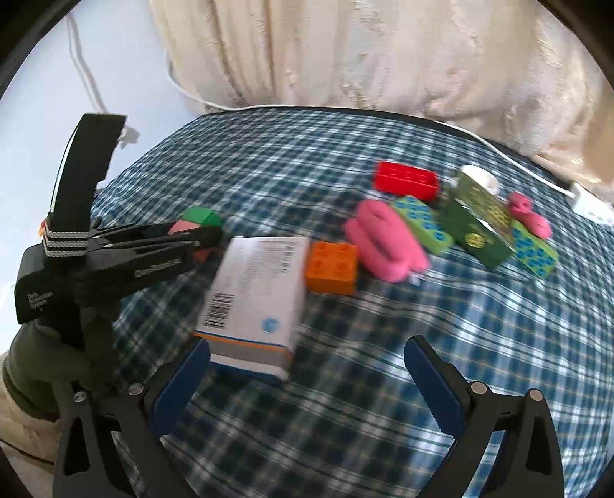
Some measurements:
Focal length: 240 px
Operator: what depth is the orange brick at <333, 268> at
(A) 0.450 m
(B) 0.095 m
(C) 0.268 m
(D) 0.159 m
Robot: (D) 0.159 m
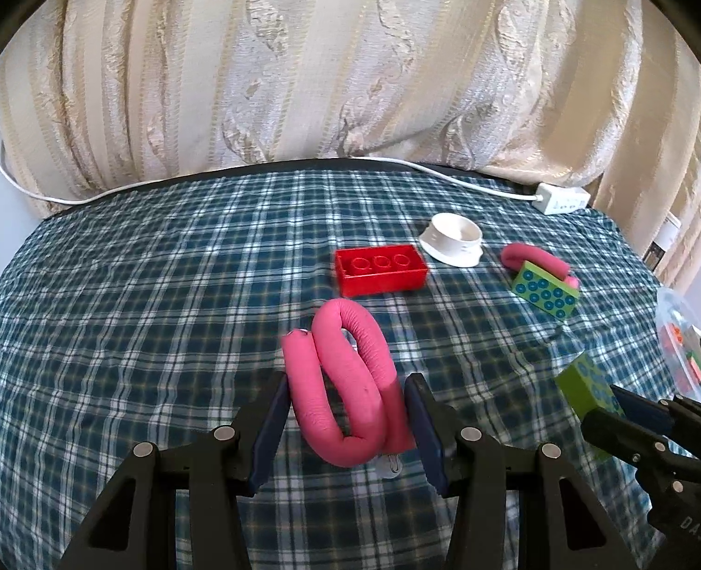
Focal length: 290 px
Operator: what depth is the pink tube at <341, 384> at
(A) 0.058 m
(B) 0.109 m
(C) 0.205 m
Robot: (B) 0.109 m
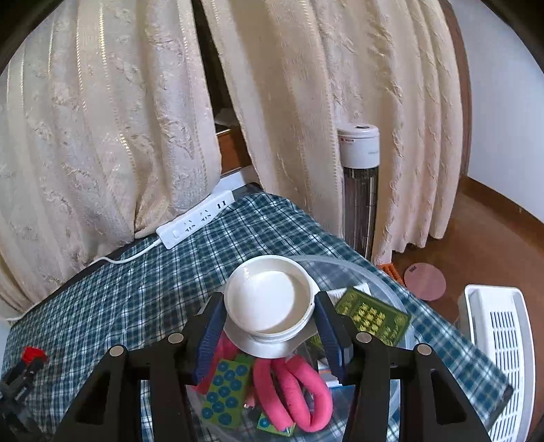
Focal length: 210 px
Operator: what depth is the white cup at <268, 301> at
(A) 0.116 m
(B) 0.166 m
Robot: (A) 0.116 m
